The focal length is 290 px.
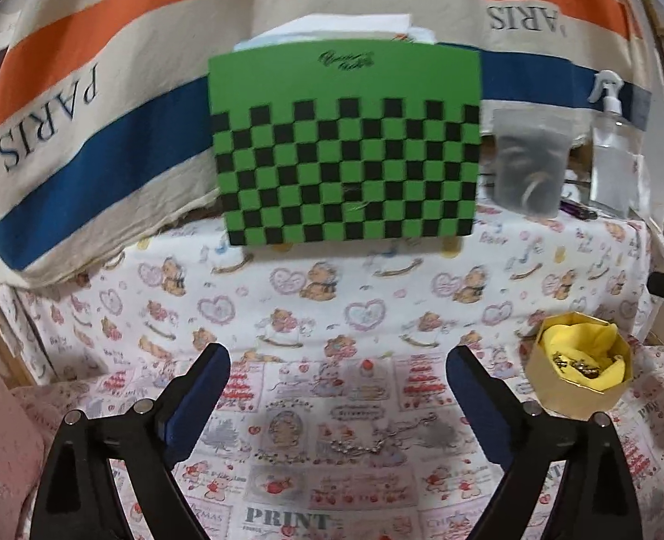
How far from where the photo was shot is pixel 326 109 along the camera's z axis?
150mm

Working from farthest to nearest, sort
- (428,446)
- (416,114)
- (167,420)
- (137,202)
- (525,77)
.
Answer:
(525,77)
(137,202)
(428,446)
(416,114)
(167,420)

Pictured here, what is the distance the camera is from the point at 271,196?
0.579 ft

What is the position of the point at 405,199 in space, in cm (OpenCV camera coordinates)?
(4.8, -4.6, 17.8)

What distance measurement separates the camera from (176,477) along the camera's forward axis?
5.89 inches

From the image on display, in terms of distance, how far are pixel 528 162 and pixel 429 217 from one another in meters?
0.144

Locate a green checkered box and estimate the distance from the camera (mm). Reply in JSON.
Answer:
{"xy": [347, 147], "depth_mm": 162}

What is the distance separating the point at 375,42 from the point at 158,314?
295 mm

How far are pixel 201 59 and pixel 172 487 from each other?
0.880ft

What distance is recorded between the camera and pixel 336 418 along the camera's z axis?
0.214 m

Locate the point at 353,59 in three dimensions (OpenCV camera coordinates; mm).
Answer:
(12, -124, 135)

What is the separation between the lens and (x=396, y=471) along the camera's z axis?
16.5 cm

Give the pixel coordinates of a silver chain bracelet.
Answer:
(359,449)

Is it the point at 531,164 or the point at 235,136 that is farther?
the point at 531,164

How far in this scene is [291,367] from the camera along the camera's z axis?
0.263 meters

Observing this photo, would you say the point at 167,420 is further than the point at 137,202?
No

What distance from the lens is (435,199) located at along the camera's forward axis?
0.583ft

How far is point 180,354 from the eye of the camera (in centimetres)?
27.0

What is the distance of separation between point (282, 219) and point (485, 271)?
17.7 cm
